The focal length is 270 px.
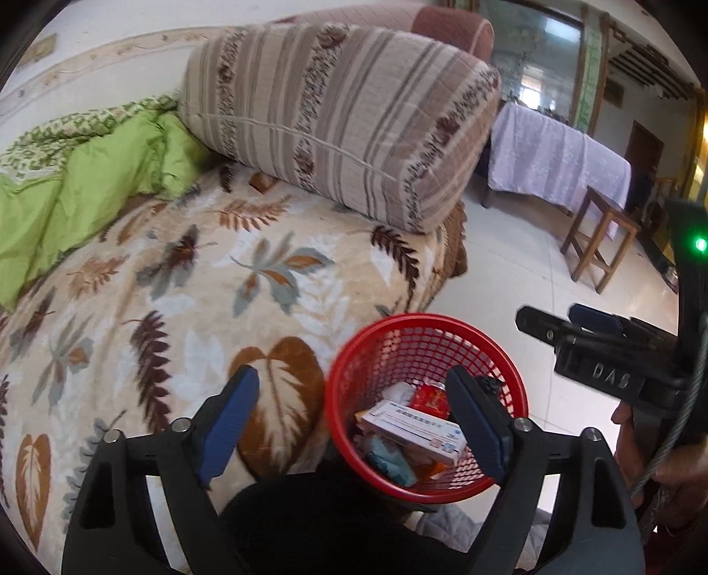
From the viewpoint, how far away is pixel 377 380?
347 millimetres

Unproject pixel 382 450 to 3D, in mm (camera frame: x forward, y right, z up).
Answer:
(257, 32, -168)

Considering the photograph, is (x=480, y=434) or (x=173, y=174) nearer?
(x=480, y=434)

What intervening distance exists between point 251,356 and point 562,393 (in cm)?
93.9

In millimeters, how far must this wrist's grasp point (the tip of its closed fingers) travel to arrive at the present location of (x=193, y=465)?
88

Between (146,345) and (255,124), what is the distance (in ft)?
1.575

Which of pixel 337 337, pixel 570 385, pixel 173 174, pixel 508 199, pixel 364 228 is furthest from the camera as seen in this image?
pixel 508 199

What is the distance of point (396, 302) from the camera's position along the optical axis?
1.200 feet

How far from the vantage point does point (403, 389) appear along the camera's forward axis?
13.29 inches

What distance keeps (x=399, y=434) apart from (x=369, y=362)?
0.304ft

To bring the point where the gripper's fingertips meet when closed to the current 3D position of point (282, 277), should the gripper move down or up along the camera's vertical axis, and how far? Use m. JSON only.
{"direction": "up", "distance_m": 0.057}

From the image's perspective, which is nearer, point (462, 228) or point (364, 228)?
point (364, 228)

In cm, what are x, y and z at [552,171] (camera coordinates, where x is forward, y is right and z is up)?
(122.8, 125.2, 77.0)

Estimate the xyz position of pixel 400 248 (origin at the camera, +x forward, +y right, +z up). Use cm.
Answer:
(42.2, 7.5, 7.2)

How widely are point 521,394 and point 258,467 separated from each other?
26.7 centimetres

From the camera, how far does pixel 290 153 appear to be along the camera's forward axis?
484mm

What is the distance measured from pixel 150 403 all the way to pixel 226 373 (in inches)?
3.59

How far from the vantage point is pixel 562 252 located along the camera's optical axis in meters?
1.320

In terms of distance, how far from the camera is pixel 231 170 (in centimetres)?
65.8

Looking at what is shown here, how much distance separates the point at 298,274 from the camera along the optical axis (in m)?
0.353

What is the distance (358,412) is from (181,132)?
0.758 meters

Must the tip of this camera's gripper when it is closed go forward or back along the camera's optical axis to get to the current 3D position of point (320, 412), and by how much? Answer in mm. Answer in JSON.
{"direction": "forward", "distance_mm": 121}

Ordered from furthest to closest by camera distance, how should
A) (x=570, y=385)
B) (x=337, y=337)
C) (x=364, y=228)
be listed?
(x=570, y=385), (x=364, y=228), (x=337, y=337)

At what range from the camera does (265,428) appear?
0.216 m

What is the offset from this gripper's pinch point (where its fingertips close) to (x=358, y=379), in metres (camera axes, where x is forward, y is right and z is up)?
(0.174, 0.007, -0.063)

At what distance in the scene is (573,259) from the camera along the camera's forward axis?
1.286 m

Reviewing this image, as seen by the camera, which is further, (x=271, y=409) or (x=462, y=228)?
(x=462, y=228)
